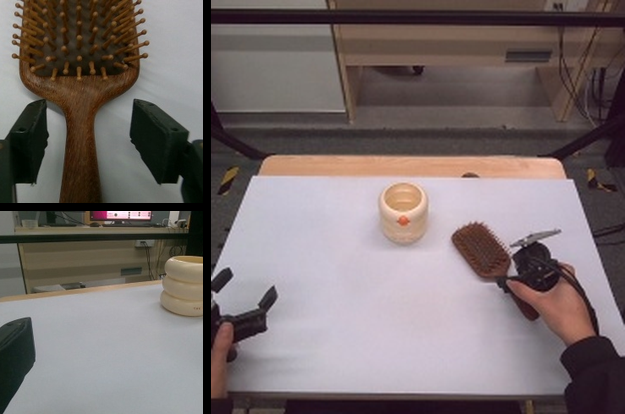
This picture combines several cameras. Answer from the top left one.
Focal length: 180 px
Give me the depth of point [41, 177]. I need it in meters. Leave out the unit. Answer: 0.115
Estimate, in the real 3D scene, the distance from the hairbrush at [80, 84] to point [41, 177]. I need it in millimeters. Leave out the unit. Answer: 66
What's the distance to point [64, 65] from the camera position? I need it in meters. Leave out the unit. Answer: 0.102
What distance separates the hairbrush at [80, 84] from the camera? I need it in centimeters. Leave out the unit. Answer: 10.3
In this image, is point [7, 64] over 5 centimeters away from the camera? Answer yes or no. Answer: Yes.
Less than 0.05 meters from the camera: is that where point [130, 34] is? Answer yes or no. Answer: No.
